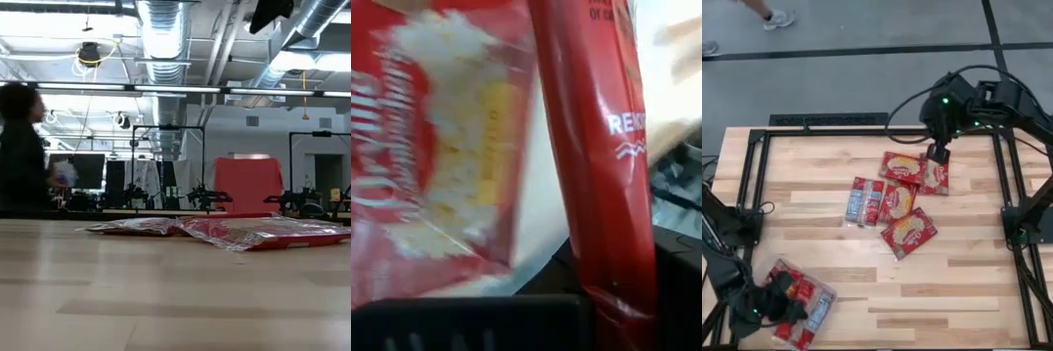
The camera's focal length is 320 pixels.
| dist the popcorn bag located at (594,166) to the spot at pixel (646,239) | 0.018 meters |
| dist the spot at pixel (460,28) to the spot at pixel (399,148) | 0.059 meters |
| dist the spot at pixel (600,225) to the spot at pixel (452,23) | 0.120 meters |
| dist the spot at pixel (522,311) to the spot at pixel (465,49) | 0.137 meters |
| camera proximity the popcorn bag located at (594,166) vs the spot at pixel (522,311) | the spot at pixel (522,311) |
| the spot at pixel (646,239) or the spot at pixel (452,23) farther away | the spot at pixel (452,23) |
